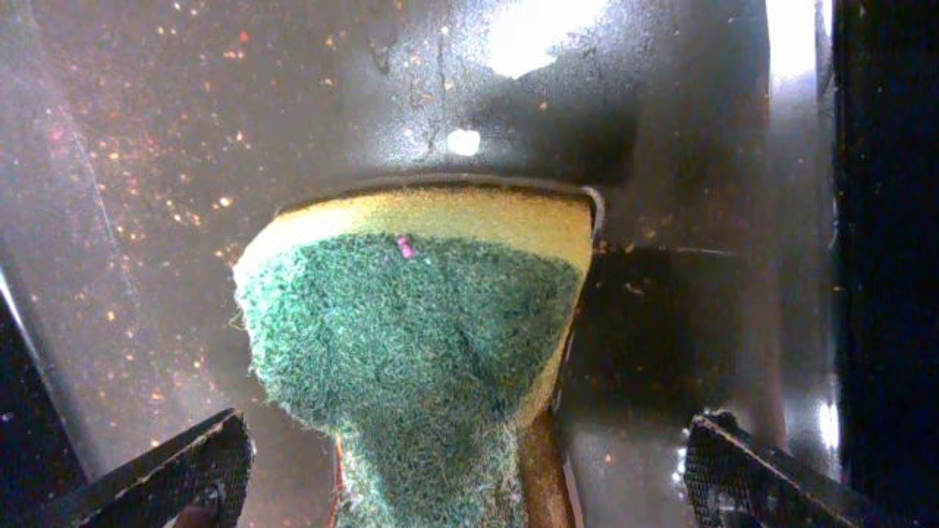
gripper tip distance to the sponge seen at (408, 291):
3.7 cm
